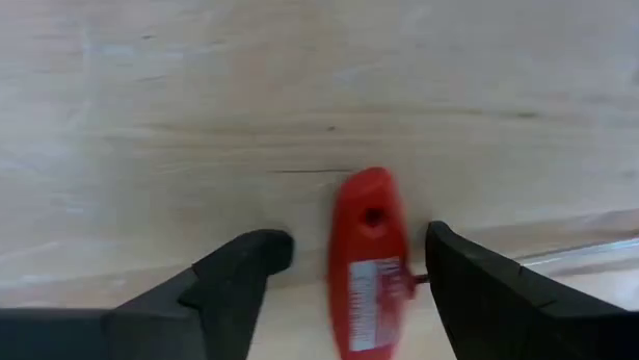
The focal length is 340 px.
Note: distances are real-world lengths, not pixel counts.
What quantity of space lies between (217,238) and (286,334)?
0.154 feet

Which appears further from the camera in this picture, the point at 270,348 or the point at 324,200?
the point at 270,348

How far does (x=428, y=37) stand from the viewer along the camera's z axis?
0.287 ft

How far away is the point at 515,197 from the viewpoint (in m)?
0.111

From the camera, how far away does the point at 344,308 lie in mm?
104

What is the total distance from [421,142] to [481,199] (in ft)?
0.102

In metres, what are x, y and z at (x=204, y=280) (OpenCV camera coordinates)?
(-0.023, 0.020, 0.067)

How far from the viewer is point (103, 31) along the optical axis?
7.7cm

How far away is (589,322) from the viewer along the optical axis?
0.048 metres

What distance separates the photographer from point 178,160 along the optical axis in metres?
0.091

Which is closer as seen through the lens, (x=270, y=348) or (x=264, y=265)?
(x=264, y=265)

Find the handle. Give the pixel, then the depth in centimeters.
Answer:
(368, 264), 9.9 centimeters

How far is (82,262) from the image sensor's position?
0.099m

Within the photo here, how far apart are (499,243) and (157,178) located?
11.4 centimetres

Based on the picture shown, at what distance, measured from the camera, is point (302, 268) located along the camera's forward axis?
0.364 feet

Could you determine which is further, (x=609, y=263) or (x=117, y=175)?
(x=609, y=263)

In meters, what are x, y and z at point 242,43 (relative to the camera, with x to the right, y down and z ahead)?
(-0.019, -0.033, 0.082)

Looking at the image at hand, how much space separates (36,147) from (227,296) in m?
0.064
